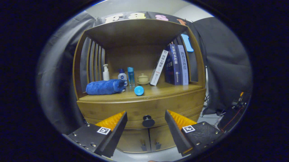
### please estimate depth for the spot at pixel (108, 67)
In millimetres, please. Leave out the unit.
523

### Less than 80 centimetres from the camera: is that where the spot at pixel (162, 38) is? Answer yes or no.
yes

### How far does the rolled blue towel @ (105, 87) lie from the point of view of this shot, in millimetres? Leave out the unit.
256

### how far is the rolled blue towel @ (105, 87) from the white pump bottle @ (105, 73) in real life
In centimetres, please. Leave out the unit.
22.7

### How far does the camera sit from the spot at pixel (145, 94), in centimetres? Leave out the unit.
24.8

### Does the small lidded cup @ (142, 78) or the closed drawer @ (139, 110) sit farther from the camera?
small lidded cup

